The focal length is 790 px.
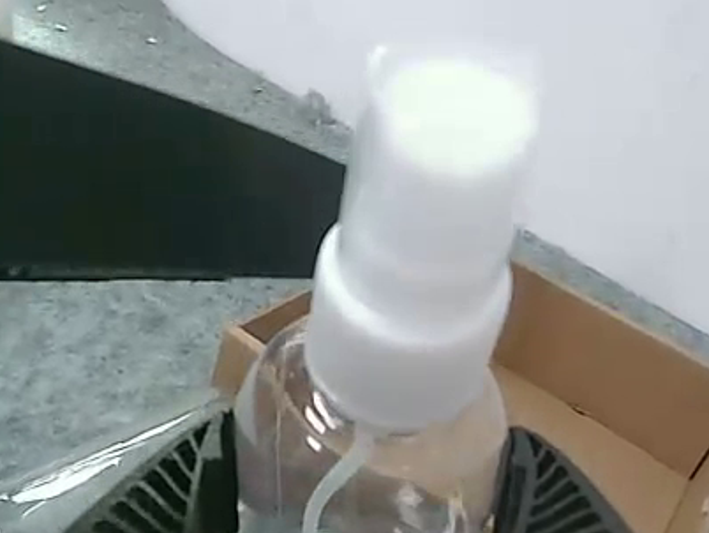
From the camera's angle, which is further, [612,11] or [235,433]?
[612,11]

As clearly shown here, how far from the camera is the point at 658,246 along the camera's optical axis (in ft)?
1.743

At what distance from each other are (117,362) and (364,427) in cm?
24.8

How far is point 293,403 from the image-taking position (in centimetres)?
11.3

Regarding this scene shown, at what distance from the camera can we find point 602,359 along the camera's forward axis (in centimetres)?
38.2

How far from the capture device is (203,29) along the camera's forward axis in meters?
0.741

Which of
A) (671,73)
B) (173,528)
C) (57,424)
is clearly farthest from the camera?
(671,73)

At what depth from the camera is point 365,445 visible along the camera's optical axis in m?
0.108

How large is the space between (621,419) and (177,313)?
0.727 ft

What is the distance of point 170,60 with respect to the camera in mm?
676

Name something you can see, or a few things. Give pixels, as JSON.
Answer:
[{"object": "upright spray-topped bottle", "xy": [387, 366]}]

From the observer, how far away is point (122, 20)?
2.368 feet

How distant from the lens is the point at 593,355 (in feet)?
1.261

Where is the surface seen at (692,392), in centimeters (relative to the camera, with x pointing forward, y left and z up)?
(36.5, -15.5, -5.8)

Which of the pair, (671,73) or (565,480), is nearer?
(565,480)

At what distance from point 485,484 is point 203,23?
0.691 metres

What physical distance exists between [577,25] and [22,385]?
0.398 meters

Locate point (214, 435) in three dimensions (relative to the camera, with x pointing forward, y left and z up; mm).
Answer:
(122, 22, -26)
